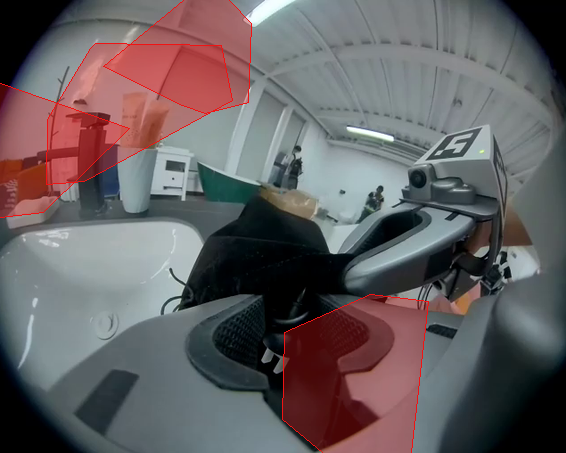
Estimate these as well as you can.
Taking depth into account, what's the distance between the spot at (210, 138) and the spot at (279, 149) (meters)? 1.84 metres
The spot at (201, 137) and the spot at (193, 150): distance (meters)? 0.28 metres
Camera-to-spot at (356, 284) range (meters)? 0.07 metres
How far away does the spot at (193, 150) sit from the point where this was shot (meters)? 2.09 metres
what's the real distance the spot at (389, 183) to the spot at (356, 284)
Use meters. 4.64 metres
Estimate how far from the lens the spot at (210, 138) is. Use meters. 2.18 metres
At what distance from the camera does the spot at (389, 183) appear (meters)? 3.25 metres
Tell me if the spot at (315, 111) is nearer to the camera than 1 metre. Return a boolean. false
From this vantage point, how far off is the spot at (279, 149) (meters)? 3.41 metres
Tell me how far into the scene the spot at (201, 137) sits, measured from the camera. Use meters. 2.06 metres
